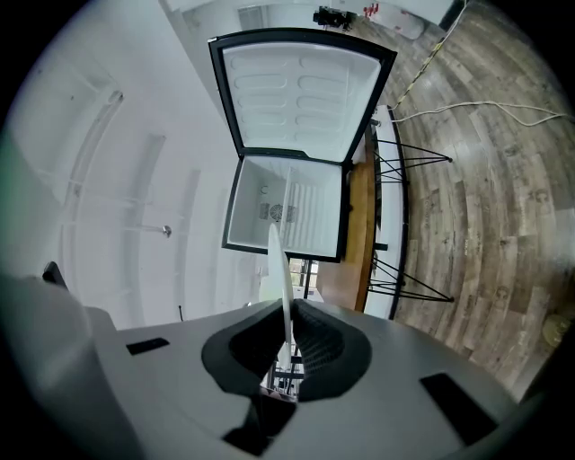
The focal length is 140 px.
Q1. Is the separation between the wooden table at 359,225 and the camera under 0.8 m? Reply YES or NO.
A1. YES

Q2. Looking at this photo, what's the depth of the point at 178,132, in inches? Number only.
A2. 75.0

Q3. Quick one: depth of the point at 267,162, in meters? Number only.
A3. 0.681

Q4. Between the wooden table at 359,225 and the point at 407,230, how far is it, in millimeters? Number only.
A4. 1186

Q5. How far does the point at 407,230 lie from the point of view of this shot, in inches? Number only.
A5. 46.5

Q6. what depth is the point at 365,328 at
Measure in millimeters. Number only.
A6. 55

